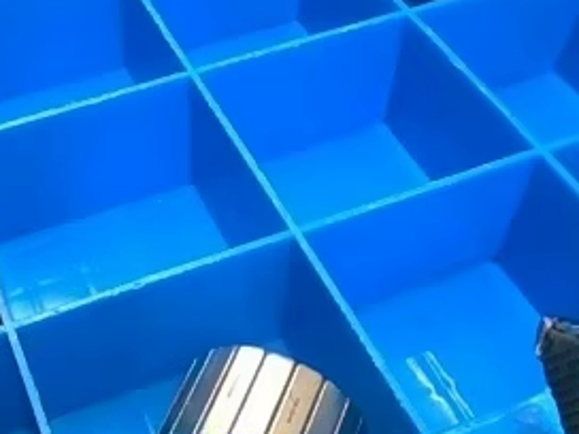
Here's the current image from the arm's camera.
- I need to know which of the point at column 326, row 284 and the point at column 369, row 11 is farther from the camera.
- the point at column 369, row 11
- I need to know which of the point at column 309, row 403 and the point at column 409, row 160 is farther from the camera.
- the point at column 409, row 160
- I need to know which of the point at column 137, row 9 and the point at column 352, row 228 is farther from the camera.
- the point at column 137, row 9
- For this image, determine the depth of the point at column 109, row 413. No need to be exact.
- 7in or so.
